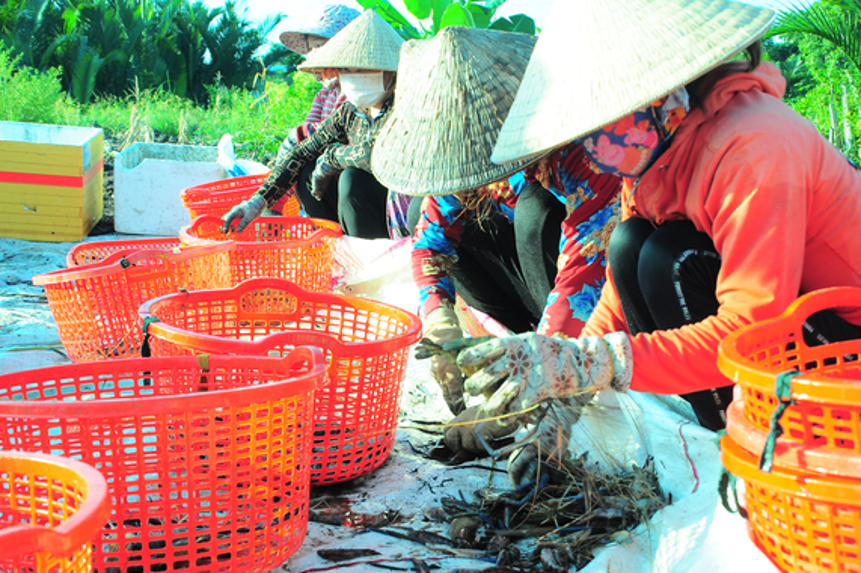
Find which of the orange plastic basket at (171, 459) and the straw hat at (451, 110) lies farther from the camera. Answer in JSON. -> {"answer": "straw hat"}
